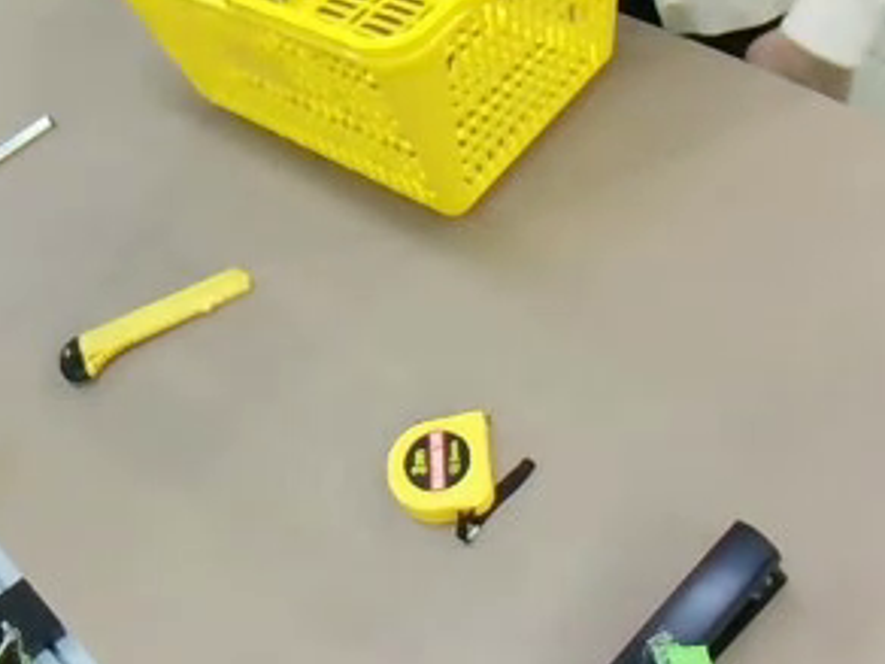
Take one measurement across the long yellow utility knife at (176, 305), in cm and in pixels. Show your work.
Real span ≈ 14.0 cm
Opposite edges: (62, 371), (238, 270)
Span in the image = √((238 - 62)² + (371 - 270)²) = 203 px
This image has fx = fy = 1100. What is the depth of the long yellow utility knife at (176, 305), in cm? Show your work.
Depth = focal length · real span / span in the image = 1100 · 14.0 / 203 = 75.9 cm
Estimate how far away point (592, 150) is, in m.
0.73
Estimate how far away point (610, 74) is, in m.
0.77
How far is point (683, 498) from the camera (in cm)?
57.4
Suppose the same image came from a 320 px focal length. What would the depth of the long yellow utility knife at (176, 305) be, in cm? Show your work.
Depth = focal length · real span / span in the image = 320 · 14.0 / 203 = 22.1 cm
